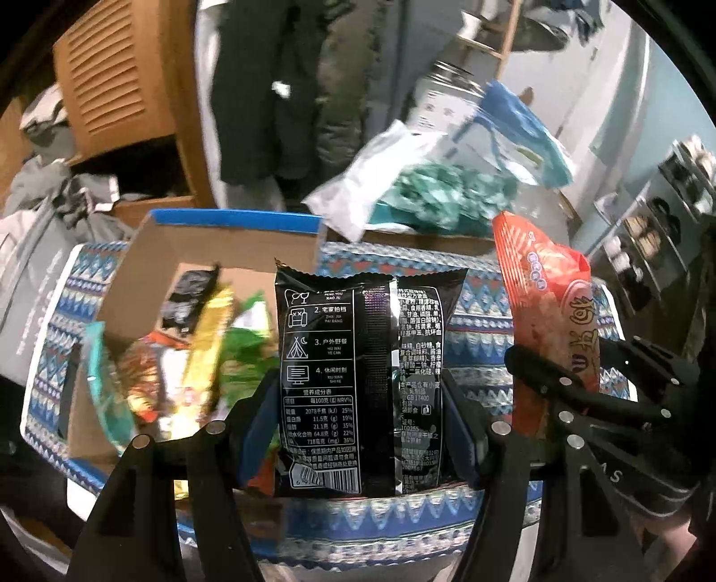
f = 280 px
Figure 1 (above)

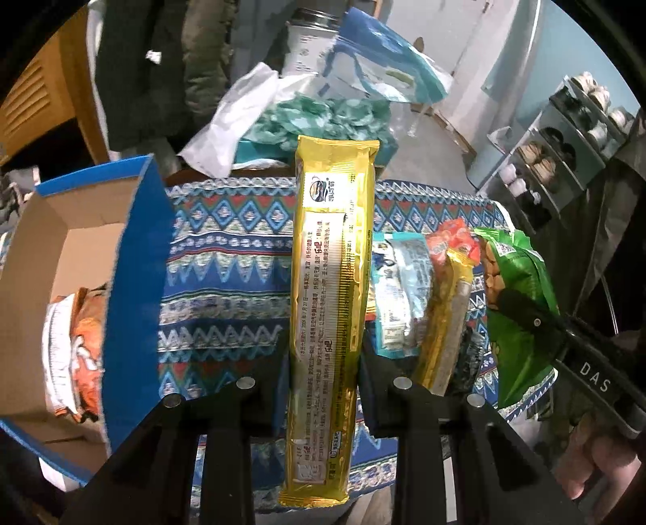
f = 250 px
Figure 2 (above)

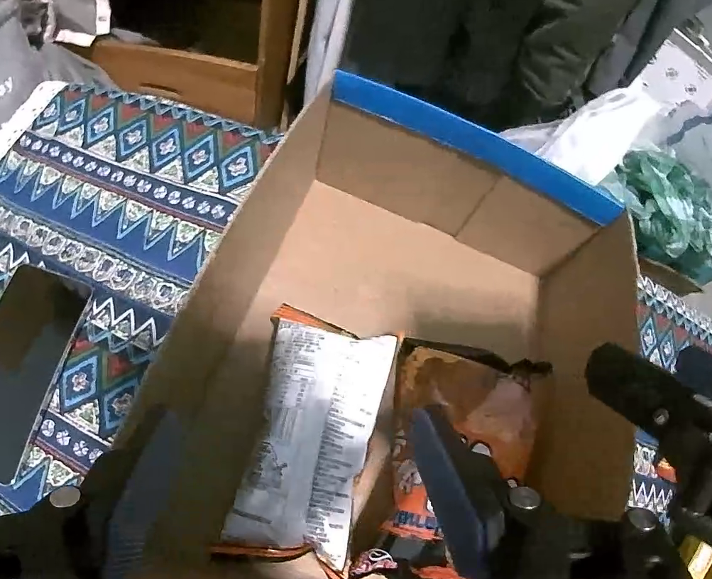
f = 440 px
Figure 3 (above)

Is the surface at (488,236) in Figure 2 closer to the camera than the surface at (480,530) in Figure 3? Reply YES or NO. NO
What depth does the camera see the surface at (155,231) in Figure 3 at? 31.0 cm
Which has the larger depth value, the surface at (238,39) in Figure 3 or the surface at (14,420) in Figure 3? the surface at (238,39) in Figure 3
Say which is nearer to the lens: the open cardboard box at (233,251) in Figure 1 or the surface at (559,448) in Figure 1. the surface at (559,448) in Figure 1
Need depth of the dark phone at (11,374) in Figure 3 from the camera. 22.9 cm
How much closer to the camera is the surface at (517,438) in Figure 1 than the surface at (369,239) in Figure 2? 3.9 cm
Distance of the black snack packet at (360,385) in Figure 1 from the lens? 10.2 cm
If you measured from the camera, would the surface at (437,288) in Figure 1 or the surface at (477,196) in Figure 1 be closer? the surface at (437,288) in Figure 1
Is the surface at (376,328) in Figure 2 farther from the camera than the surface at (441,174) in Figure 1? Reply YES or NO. NO
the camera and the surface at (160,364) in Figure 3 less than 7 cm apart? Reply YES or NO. NO
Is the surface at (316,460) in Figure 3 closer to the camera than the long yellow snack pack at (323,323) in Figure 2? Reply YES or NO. NO
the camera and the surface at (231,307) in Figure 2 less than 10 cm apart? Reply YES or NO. NO
